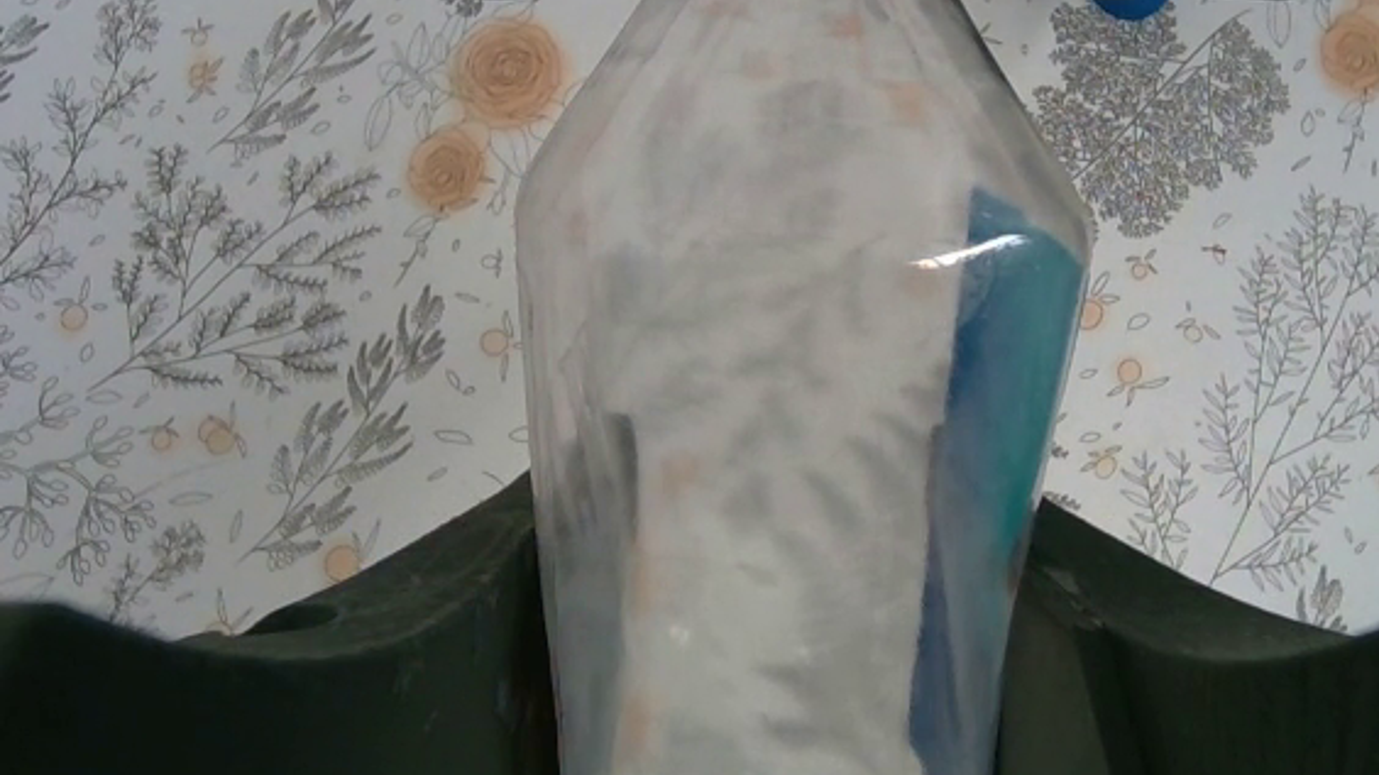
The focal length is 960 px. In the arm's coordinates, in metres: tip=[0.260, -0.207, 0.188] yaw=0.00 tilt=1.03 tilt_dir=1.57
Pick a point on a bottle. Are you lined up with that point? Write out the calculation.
Bottle: at (800, 226)
Spot straight below the gripper: (781, 440)
Gap right in the image ≈ 0.003 m
Gap up in the image ≈ 0.015 m
Image right, in the arm's axes = (cos(yaw), sin(yaw)) = (cos(0.00), sin(0.00)) = (1.000, 0.000)
Image up, in the arm's axes = (-sin(yaw), cos(yaw)) = (0.000, 1.000)
Move = gap right · image right + gap up · image up = 0.003 · (1.000, 0.000) + 0.015 · (0.000, 1.000) = (0.003, 0.015) m
Target = tip + move = (0.260, -0.207) + (0.003, 0.015) = (0.263, -0.192) m
Length of the move = √(0.003² + 0.015²) = 0.015 m
Lined up (within 0.02 m)? 0.015 < 0.02, so yes
